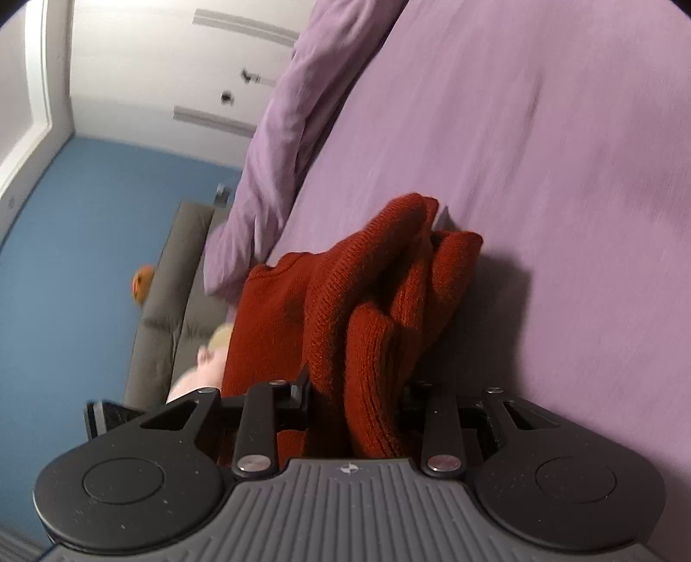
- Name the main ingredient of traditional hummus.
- Chickpeas
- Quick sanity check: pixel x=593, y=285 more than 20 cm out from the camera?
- No.
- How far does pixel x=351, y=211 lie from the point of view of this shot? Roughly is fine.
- 42 cm.
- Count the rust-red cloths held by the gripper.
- There is one rust-red cloth in the gripper.
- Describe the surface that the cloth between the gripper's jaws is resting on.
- It is resting on a bed-like surface covered with a plain mauve-purple sheet.
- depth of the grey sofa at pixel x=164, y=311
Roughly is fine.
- 148 cm.
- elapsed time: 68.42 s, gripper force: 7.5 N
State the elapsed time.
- 68.42 s
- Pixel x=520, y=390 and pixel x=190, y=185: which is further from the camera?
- Pixel x=190, y=185.
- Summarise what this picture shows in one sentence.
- A black gripper holds a bunched-up rust-red knitted cloth over a mauve bed cover, with a grey padded piece of furniture, a blue wall and white woodwork blurred behind.
